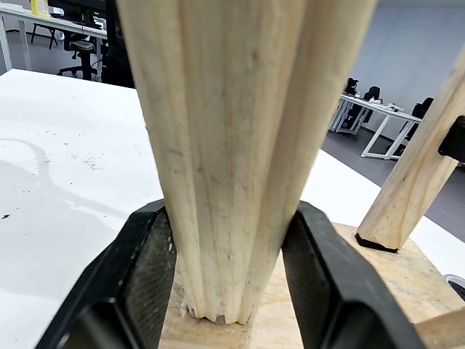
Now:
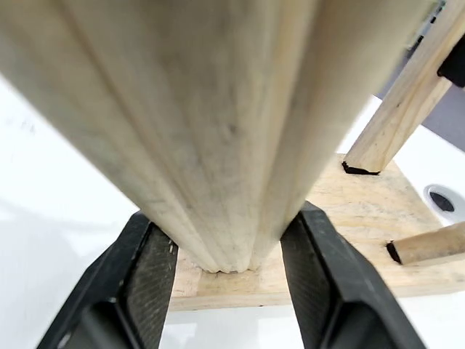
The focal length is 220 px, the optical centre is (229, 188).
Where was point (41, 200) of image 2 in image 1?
[89, 210]
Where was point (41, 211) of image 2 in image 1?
[86, 219]
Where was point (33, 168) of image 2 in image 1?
[88, 184]
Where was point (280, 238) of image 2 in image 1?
on the gripper
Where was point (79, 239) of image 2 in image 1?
hidden
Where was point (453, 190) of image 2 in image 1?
out of view
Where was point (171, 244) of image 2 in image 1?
on the gripper
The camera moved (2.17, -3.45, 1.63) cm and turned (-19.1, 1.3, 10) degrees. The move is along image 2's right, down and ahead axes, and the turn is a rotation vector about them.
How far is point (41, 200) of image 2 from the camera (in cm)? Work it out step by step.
Match in image 1: (89, 210)
Lens distortion: small
With the camera's turn undone = (89, 210) rotated by (19.1, -1.3, -10) degrees = (81, 161)
Disparity in x = 81 - 41 = 40 px
Pixels from centre = 81 - 229 = -148 px
Depth = (focal length · move right - pixels from centre · move ahead) / disparity = (220 · 2.17 - (-148) · 1.63) / 40 = (477.4 - (-241.24)) / 40 = 718.64 / 40 = 18.0 cm
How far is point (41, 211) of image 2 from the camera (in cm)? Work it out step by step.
Match in image 1: (86, 219)
Lens distortion: small
With the camera's turn undone = (86, 219) rotated by (19.1, -1.3, -10) degrees = (81, 170)
Disparity in y = 170 - 211 = -41 px
Pixels from centre = 170 - 188 = -18 px
Depth = (focal length · move down - pixels from centre · move ahead) / disparity = (220 · (-3.45) - (-18) · 1.63) / (-41) = (-759 - (-29.34)) / (-41) = -729.66 / (-41) = 17.8 cm
